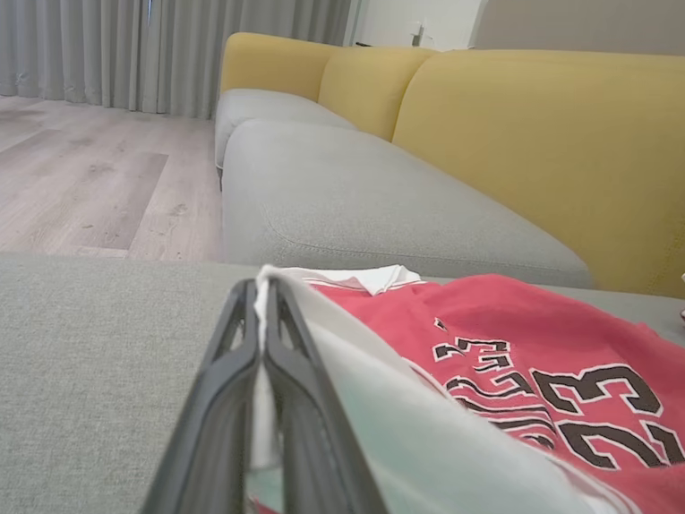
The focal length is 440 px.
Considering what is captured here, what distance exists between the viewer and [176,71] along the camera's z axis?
3.20 meters

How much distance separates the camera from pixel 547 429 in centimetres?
26.7

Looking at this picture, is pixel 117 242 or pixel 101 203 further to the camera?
pixel 101 203

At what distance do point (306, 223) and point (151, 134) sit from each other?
232.6 centimetres

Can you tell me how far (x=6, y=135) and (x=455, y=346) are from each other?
2.48 meters

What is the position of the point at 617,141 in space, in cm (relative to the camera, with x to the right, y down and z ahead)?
(45.9, -19.7, 82.7)

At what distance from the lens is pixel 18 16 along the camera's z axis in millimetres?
2728

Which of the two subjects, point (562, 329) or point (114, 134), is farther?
point (114, 134)

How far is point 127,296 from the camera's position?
1.044 ft

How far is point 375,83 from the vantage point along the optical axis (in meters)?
1.86

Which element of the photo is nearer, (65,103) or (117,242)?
(117,242)

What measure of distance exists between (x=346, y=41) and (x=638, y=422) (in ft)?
11.60

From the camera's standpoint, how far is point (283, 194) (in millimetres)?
744

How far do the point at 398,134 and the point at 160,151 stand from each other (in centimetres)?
127.2

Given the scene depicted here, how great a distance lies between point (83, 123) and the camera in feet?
8.17

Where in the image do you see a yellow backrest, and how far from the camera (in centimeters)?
[580, 149], 89.6 centimeters

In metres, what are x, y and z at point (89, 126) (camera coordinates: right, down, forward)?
(-1.522, -0.800, 2.427)

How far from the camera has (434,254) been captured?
2.196 ft
